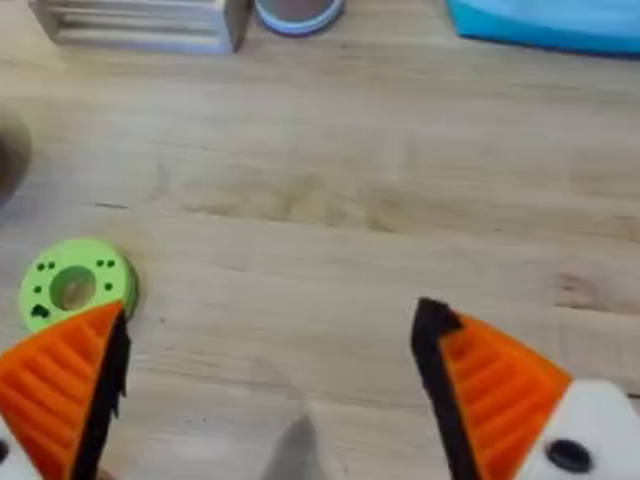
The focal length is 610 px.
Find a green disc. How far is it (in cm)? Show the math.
Position in the image: (79, 277)
Endpoints: (21, 290), (134, 272)
Size in the image = √((134 - 21)² + (290 - 272)²) = 114 px
Actual size ≈ 9.0 cm
Distance from the camera = focal length · actual size / size in the image = 610 · 9.0 / 114 = 48.2 cm
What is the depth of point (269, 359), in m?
0.450
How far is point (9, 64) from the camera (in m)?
0.586
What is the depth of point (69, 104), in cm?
55.8
